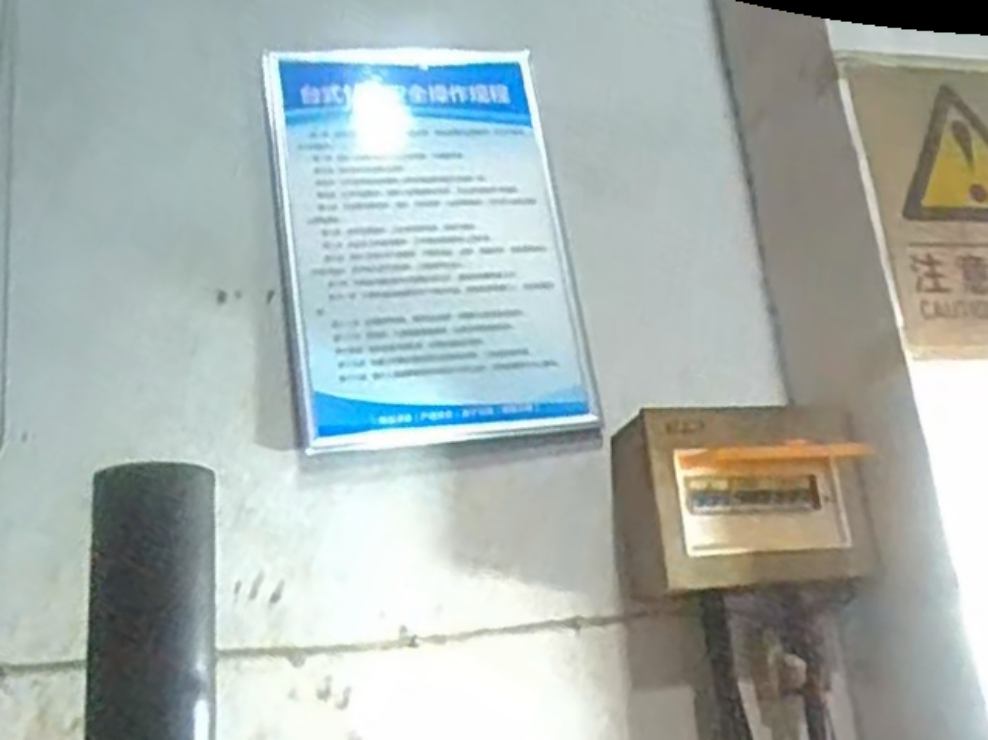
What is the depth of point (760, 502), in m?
1.251
